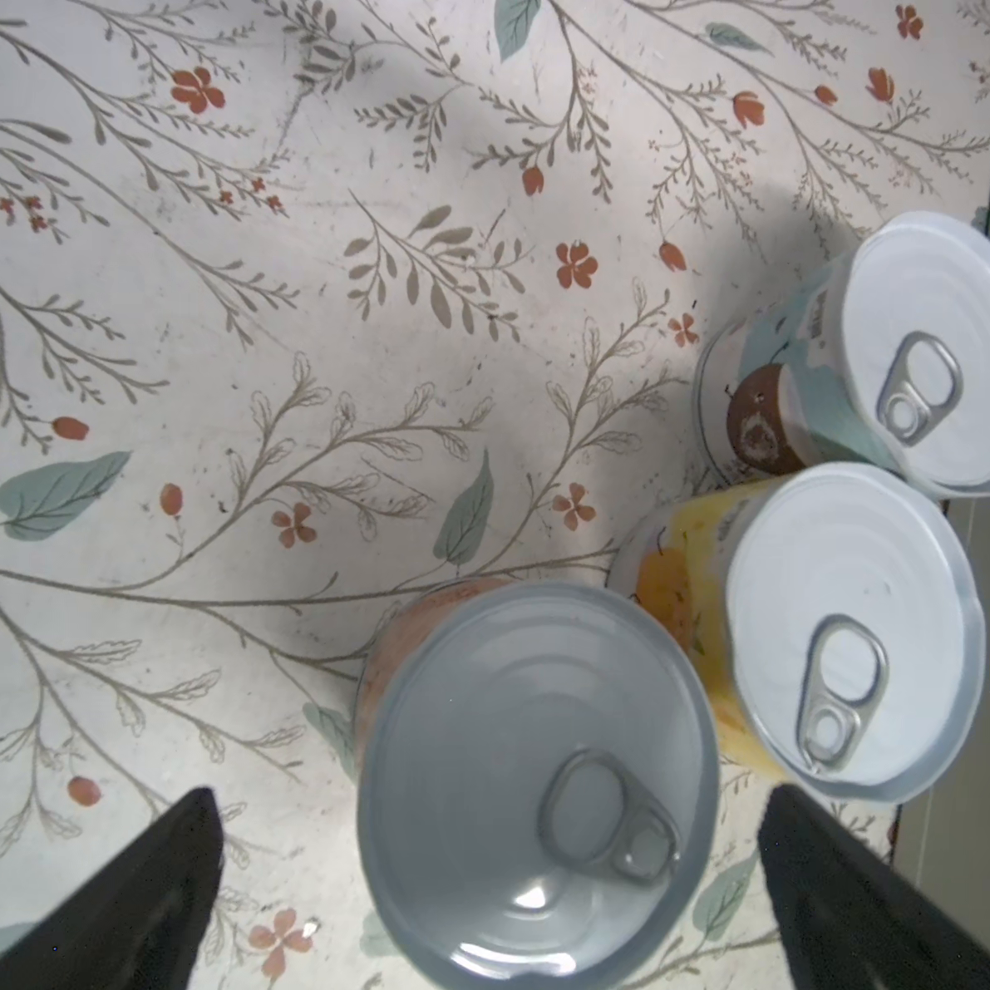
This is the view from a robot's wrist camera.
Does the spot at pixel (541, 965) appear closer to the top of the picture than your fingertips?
No
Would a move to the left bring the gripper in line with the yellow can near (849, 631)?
No
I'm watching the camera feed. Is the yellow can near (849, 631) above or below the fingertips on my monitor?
Above
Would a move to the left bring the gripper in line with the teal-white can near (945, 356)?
No
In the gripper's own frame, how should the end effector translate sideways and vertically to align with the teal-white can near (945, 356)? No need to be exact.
126 millimeters right and 52 millimeters up
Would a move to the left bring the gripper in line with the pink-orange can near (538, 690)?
No
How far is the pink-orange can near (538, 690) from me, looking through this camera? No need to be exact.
About 112 millimeters
